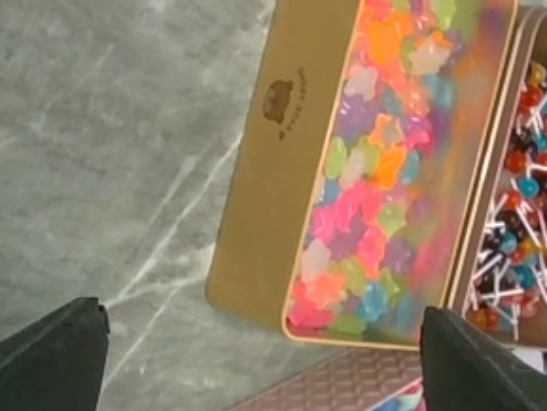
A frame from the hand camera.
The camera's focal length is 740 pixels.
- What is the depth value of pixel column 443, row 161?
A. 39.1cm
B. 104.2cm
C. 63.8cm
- A. 39.1cm
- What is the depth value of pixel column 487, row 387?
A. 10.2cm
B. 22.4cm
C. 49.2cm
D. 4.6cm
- A. 10.2cm
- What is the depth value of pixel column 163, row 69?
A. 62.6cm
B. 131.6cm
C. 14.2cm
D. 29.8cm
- D. 29.8cm
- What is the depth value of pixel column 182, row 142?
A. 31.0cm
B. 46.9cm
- A. 31.0cm
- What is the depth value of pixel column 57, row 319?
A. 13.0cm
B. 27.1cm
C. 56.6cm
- A. 13.0cm
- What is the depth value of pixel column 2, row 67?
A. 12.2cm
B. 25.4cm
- B. 25.4cm
